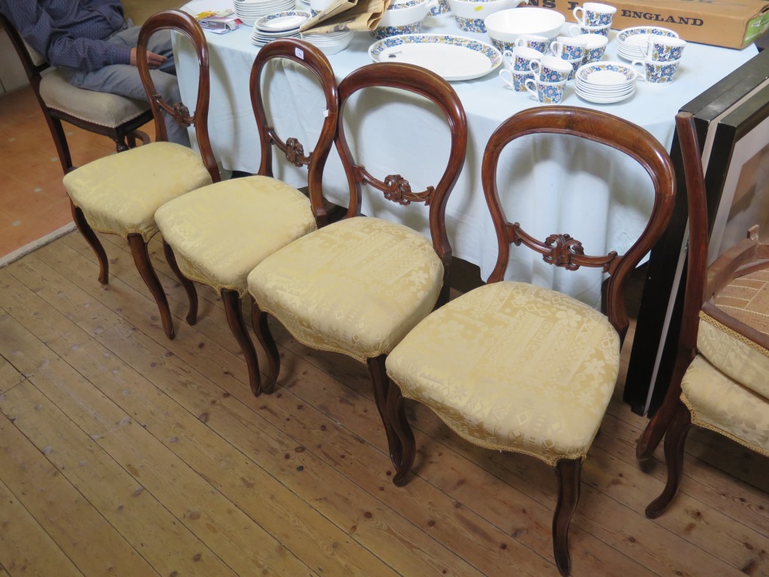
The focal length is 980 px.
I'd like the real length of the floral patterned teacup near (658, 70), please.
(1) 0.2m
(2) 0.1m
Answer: 2
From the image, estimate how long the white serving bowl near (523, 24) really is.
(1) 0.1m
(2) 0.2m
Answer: 2
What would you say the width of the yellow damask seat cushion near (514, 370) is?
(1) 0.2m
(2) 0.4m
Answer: 2
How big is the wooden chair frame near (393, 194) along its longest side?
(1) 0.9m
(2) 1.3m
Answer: 1
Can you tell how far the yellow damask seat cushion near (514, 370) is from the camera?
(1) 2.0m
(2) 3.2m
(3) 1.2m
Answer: 1
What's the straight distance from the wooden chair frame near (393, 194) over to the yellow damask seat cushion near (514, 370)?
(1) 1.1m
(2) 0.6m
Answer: 2
